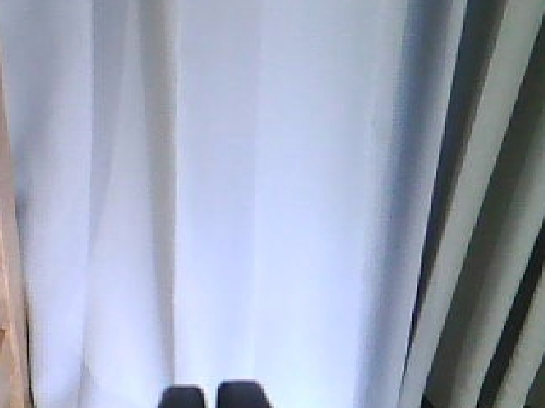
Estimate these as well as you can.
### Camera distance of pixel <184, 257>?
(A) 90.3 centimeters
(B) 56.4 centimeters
(A) 90.3 centimeters

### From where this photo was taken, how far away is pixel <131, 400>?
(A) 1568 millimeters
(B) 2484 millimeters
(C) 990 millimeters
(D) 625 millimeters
(C) 990 millimeters

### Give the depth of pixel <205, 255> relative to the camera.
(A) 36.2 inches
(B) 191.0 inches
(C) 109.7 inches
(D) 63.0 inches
(A) 36.2 inches

